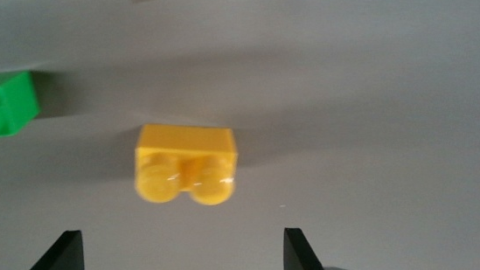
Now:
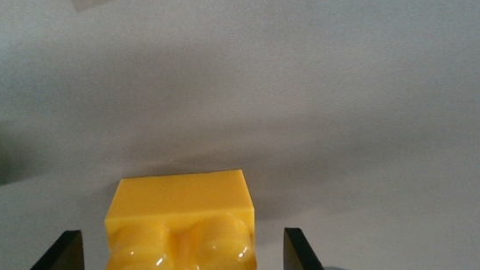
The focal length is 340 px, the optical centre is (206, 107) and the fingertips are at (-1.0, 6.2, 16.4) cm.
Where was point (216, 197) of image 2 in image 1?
[211, 143]
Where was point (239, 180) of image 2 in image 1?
[228, 135]
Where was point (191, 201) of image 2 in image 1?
[194, 144]
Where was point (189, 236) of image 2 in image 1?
[190, 165]
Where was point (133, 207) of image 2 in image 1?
[154, 142]
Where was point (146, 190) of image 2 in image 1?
[162, 133]
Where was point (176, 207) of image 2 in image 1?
[183, 146]
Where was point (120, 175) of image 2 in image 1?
[145, 120]
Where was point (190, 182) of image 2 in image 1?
[193, 132]
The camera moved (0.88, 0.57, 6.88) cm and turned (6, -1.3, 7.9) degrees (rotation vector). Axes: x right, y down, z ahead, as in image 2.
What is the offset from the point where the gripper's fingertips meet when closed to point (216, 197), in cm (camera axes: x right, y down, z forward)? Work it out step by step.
In image 1: (211, 143)
Lens distortion: small
Without the rotation = (211, 143) rotated by (-6, 1.3, -7.9) degrees = (226, 178)
Parallax in y = 178 − 197 = -19 px
Pixels from centre = 178 − 107 = 71 px
Depth = (focal length × move down − pixels from centre × move ahead) ÷ parallax = (340 × 0.57 − 71 × 6.88) ÷ (-19) = (193.8 − 488.48) ÷ (-19) = -294.68 ÷ (-19) = 15.5 cm
Right of the camera = (x − centre x) × depth ÷ focal length = (216 − 206) × 15.5 ÷ 340 = 0.5 cm
Down from the camera = (y − centre y) × depth ÷ focal length = (197 − 107) × 15.5 ÷ 340 = 4.1 cm
From the fingertips = (right, down, depth) − fingertips = (0.5, 4.1, 15.5) − (-1.0, 6.2, 16.4) = (1.5, -2.1, -0.9) cm
Between the fingers? no
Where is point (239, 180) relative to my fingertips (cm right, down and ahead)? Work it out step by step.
In image 1: (228, 135)
Lens distortion: small
Without the rotation = (228, 135) rotated by (-6, 1.3, -7.9) degrees = (242, 167)
Parallax in y = 167 − 180 = -13 px
Pixels from centre = 167 − 107 = 60 px
Depth = (focal length × move down − pixels from centre × move ahead) ÷ parallax = (340 × 0.57 − 60 × 6.88) ÷ (-13) = (193.8 − 412.8) ÷ (-13) = -219 ÷ (-13) = 16.8 cm
Right of the camera = (x − centre x) × depth ÷ focal length = (239 − 206) × 16.8 ÷ 340 = 1.6 cm
Down from the camera = (y − centre y) × depth ÷ focal length = (180 − 107) × 16.8 ÷ 340 = 3.6 cm
From the fingertips = (right, down, depth) − fingertips = (1.6, 3.6, 16.8) − (-1.0, 6.2, 16.4) = (2.6, -2.6, 0.4) cm
Between the fingers? no
